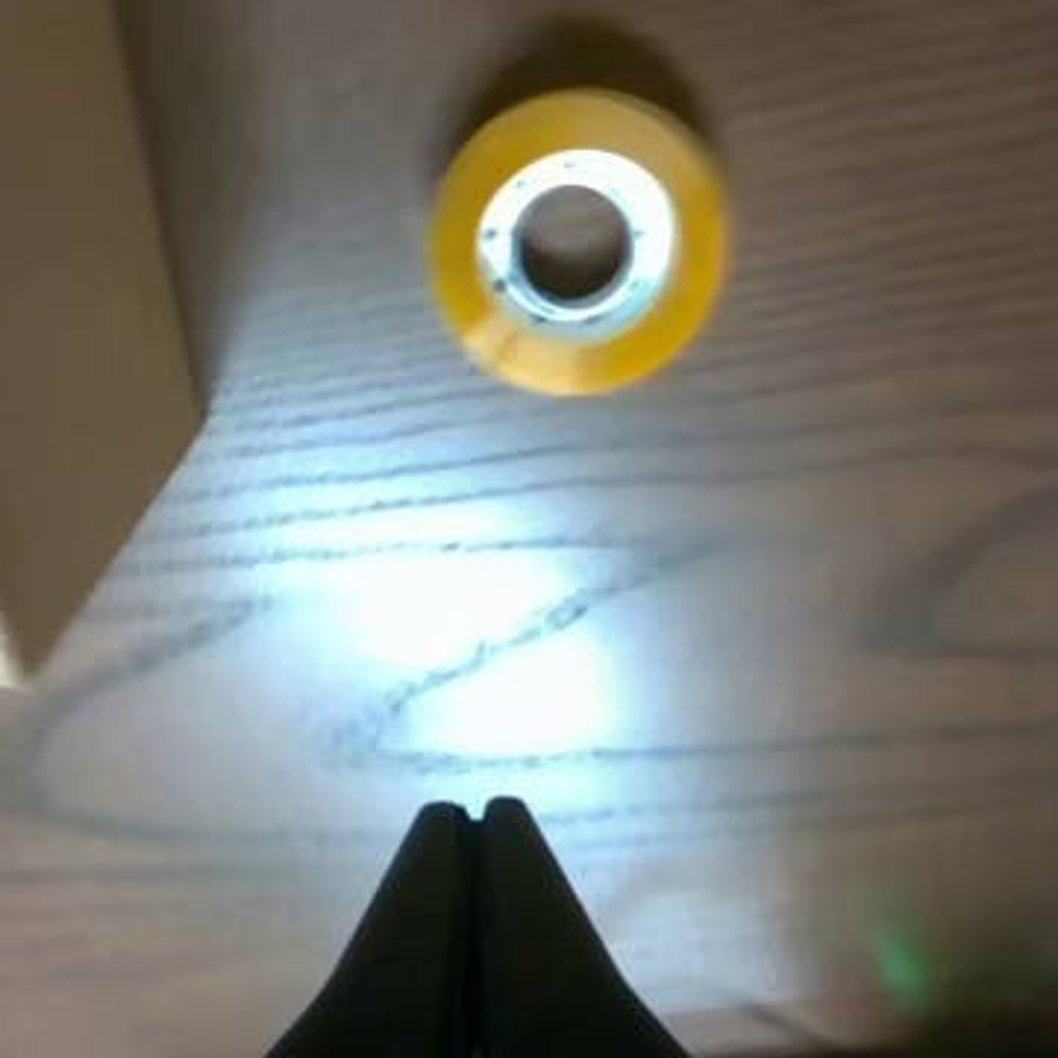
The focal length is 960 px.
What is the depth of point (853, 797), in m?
0.260
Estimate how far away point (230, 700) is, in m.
0.247
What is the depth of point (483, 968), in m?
0.064
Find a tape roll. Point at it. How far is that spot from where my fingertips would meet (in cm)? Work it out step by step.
Where the fingertips would meet: at (459, 875), depth ≈ 9.5 cm
Tape roll: at (565, 348), depth ≈ 18.8 cm
Ahead = object depth - fingertip depth = 18.8 - 9.5 = 9.3 cm
Right of the fingertips ≈ 2.1 cm
Down from the fingertips ≈ -7.0 cm
Straight-line distance = √(ahead² + right² + down²) = √(9.3² + 2.1² + (-7.0)²) = 11.8 cm
